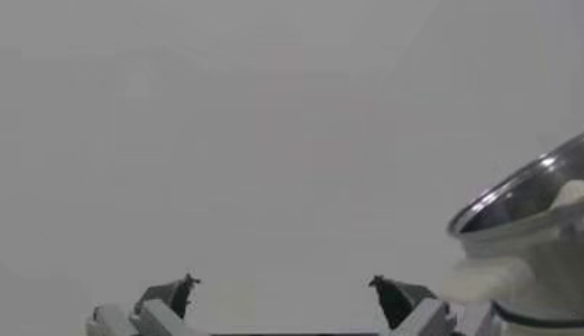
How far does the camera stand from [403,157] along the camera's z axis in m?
0.672

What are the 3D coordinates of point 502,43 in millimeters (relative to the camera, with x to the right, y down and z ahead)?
(306, -181, 723)

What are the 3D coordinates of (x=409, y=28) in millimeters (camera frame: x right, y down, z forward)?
(166, -198, 699)

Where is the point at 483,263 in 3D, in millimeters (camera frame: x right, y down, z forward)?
(135, 68, 348)

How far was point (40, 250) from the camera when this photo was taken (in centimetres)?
56.5

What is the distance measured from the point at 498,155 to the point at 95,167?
0.547 meters

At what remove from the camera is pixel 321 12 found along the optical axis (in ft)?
2.198

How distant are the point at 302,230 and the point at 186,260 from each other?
0.512 feet

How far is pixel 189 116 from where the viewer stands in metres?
0.616

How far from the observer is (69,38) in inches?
23.20

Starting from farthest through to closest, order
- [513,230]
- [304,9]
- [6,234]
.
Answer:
1. [304,9]
2. [6,234]
3. [513,230]

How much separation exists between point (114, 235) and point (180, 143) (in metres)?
0.142

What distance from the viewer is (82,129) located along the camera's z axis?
1.921ft

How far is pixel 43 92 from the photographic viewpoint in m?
0.578

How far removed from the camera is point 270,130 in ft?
2.087

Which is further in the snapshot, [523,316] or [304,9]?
[304,9]

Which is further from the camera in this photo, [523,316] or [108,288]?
[108,288]

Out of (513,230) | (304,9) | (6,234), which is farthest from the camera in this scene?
(304,9)

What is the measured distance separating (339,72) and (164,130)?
250 mm

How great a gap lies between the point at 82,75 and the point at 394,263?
47.4 cm

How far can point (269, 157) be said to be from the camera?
24.90 inches

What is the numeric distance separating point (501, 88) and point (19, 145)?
657mm
